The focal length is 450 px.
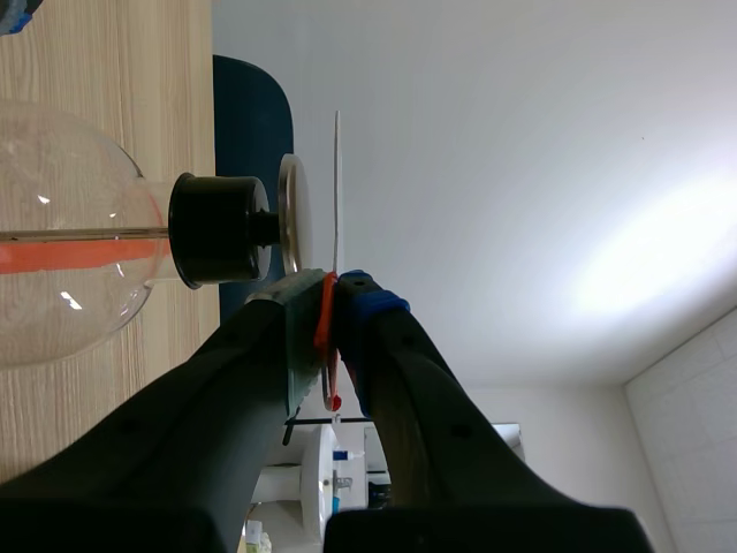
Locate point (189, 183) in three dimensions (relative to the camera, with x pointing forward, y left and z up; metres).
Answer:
(0.145, 0.060, 0.029)

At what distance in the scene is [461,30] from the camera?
92.1 centimetres

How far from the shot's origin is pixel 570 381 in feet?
8.621

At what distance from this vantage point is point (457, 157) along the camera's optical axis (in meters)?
1.206

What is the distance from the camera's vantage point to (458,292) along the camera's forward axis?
1.785 meters

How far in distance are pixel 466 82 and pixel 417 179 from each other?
31.9 centimetres

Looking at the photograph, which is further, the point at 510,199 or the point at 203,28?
the point at 510,199

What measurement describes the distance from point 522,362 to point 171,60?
2.299 m

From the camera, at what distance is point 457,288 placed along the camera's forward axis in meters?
1.760

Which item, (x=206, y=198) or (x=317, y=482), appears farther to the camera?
(x=317, y=482)

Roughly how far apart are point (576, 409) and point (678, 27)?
2.233m

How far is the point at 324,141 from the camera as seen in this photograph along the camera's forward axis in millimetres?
1163

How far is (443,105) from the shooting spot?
1.071 m

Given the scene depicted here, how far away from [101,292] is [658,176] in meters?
1.476

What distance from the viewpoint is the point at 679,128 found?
44.73 inches

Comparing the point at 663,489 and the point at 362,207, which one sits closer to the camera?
the point at 362,207

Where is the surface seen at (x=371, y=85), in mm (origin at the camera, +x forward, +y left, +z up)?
(1024, 9, 430)
